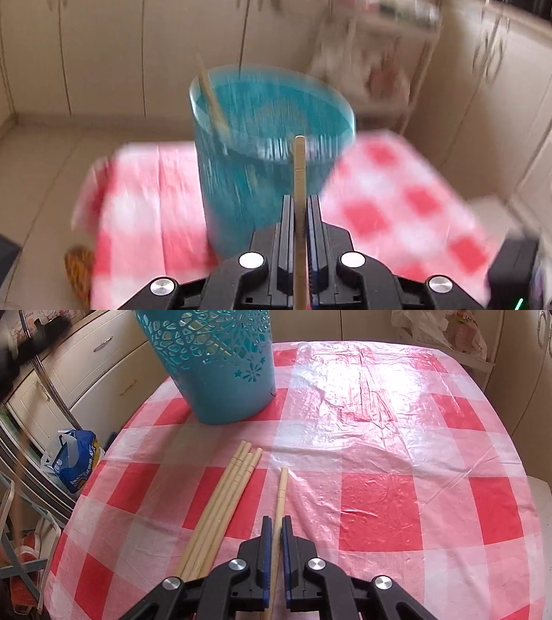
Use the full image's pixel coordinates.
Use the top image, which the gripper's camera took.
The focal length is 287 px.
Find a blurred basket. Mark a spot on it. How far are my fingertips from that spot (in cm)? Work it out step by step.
Where the fingertips would meet: pixel (295, 205), depth: about 13.1 cm
Blurred basket: pixel (271, 154), depth: about 18.6 cm
Ahead = object depth - fingertip depth = 18.6 - 13.1 = 5.5 cm
Right of the fingertips: about -1.5 cm
Down from the fingertips: about -1.9 cm
Distance = sqrt(ahead^2 + right^2 + down^2) = sqrt(5.5^2 + (-1.5)^2 + (-1.9)^2) = 6.0 cm
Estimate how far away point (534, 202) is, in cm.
59.4
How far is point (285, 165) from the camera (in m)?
0.19
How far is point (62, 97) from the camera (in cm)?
91.2
